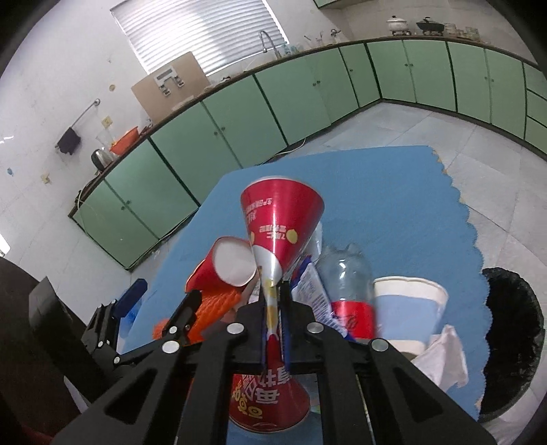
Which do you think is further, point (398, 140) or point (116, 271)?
point (116, 271)

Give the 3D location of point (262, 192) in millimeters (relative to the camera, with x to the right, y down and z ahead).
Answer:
(-8, -25, 127)

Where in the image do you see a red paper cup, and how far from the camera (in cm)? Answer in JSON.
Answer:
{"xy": [222, 270], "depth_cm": 20.6}

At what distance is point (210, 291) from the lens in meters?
0.214

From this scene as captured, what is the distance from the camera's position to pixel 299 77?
1.365 m

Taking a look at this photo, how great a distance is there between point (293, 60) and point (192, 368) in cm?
188.3

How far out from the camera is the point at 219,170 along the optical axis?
1534 millimetres

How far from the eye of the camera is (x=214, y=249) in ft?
0.692

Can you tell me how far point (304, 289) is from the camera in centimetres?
19.3

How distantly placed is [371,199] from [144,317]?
0.474 m

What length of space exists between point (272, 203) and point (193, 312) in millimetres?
113

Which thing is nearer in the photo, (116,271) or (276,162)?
(276,162)

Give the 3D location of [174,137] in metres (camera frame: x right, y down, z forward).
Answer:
(-0.701, -0.672, 1.243)

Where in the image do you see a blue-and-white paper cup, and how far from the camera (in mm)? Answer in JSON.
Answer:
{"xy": [407, 308], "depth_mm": 146}

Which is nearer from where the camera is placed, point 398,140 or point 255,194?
point 255,194

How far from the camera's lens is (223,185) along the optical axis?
0.563 metres

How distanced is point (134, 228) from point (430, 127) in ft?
8.402

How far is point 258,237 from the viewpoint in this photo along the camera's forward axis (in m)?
0.116

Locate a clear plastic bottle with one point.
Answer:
(345, 274)

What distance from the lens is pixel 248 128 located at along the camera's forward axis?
1.458 meters

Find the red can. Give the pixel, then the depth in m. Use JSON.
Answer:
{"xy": [274, 240], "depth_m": 0.112}
